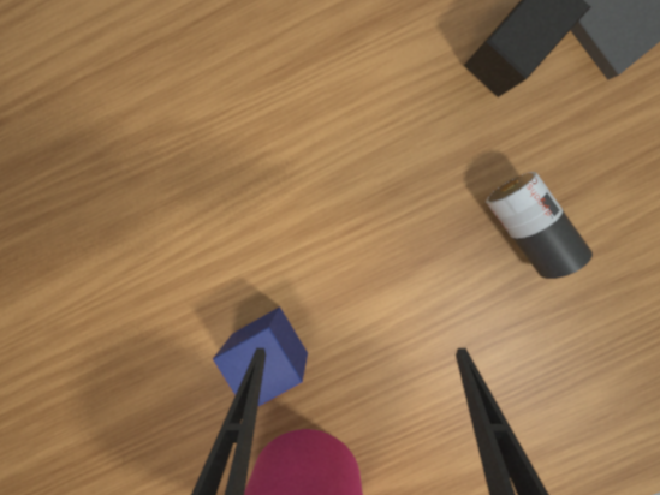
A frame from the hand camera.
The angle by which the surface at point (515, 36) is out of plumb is 90 degrees.
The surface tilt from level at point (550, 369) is 0 degrees.
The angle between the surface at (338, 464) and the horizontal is 88 degrees.
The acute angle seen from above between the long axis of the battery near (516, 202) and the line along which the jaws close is 53 degrees.
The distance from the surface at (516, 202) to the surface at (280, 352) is 165 mm.
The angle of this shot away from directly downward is 8 degrees.
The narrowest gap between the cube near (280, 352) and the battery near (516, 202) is 154 mm.
